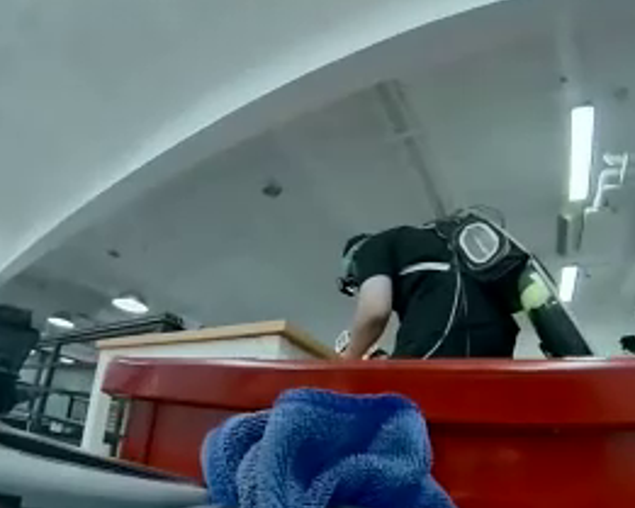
(1) Relative to the camera, is pixel (117, 185) nearer than pixel (507, 32)? (Y/N)
Solution: N.
(2) Relative to the camera, is pixel (575, 117) nearer than pixel (392, 292)? (Y/N)
Solution: N.
(3) Relative to the camera, is pixel (13, 314) nearer than pixel (419, 288)? (Y/N)
Solution: N.
